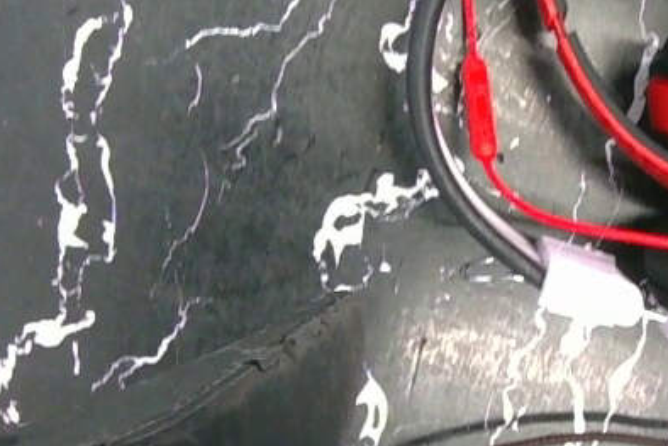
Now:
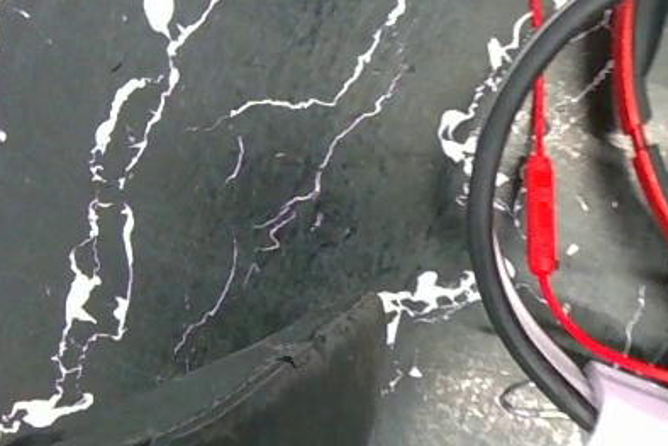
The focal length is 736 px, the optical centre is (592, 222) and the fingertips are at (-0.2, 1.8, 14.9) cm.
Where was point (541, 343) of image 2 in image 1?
[499, 227]
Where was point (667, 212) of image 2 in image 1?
[594, 97]
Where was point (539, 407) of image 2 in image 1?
[501, 284]
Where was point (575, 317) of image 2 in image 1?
[526, 200]
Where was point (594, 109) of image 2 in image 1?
[520, 11]
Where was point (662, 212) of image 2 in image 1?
[589, 98]
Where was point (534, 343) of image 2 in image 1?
[493, 227]
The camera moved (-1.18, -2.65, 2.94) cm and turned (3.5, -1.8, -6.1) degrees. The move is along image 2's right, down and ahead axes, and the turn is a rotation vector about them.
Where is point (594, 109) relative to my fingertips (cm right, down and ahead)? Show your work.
In image 1: (520, 11)
Lens distortion: small
Without the rotation = (520, 11) rotated by (-3.5, 1.8, 6.1) degrees = (564, 54)
Shift in y = 54 - 109 = -55 px
Pixels from centre = 54 - 222 = -168 px
Depth = (focal length * move down - pixels from centre * move ahead) / shift = (736 * (-2.65) - (-168) * 2.94) / (-55) = (-1950.4 - (-493.92)) / (-55) = -1456.48 / (-55) = 26.5 cm
Right of the camera = (x - centre x) * depth / focal length = (594 - 592) * 26.5 / 736 = 0.1 cm
Down from the camera = (y - centre y) * depth / focal length = (109 - 222) * 26.5 / 736 = -4.1 cm
From the fingertips = (right, down, depth) - fingertips = (0.1, -4.1, 26.5) - (-0.2, 1.8, 14.9) = (0.3, -5.9, 11.6) cm
Between the fingers? no
